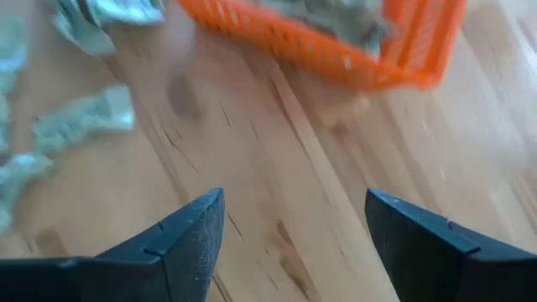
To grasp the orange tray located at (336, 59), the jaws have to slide right.
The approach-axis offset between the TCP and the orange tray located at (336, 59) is 6 centimetres.
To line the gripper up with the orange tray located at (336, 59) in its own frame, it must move 5 centimetres up.
